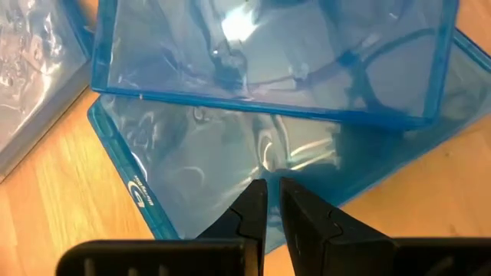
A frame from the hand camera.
Taking the blue case at pixel (x=340, y=60) as reference, does the top case at pixel (x=47, y=39) lie to the right or left of it in the picture?
(a) left
(b) right
(a)
Measured from the camera, is the blue case at pixel (x=340, y=60) closer or farther than the top case at pixel (x=47, y=39)?
(a) farther
(b) closer
(b)
